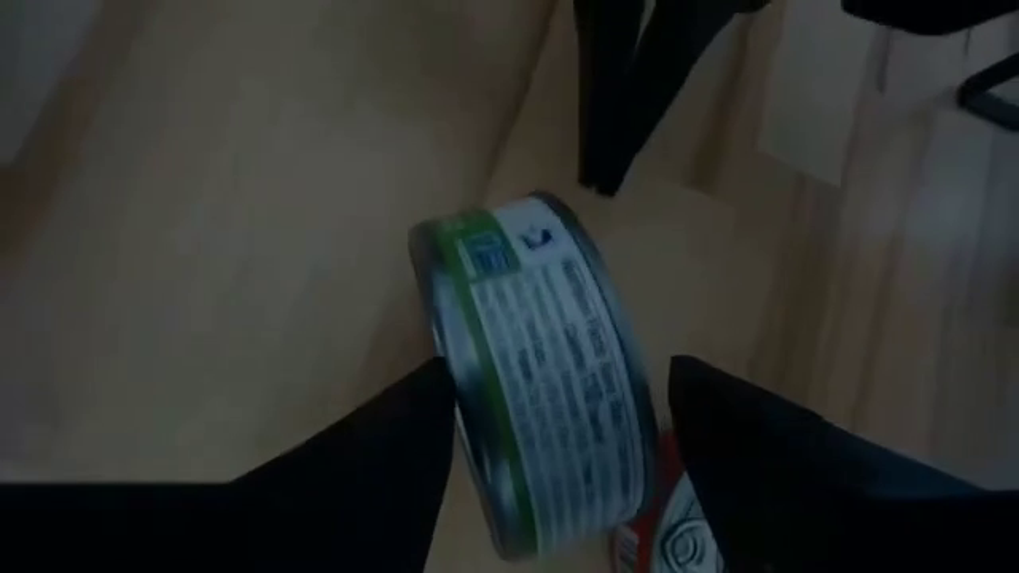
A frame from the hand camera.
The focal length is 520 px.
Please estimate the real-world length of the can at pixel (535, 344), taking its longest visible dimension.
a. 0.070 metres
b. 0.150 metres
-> a.
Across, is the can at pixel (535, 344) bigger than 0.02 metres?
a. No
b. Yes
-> b.
